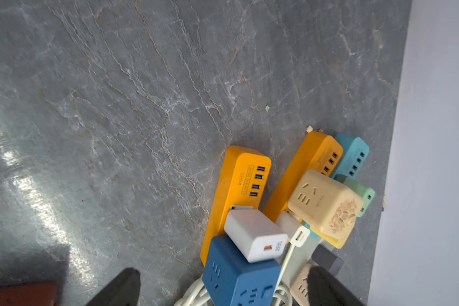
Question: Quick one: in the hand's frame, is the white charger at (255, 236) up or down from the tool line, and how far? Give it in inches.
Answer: For the arm to point straight at the white charger at (255, 236), its up/down shift in the gripper's frame is 2.3 in down.

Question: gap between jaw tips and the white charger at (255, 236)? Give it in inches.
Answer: The gap between the jaw tips and the white charger at (255, 236) is about 4.2 in.

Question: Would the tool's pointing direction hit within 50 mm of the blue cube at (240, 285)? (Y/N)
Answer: N.

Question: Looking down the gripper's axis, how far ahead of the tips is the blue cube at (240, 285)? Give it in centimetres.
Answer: The axial distance from the jaws to the blue cube at (240, 285) is 5.9 cm.

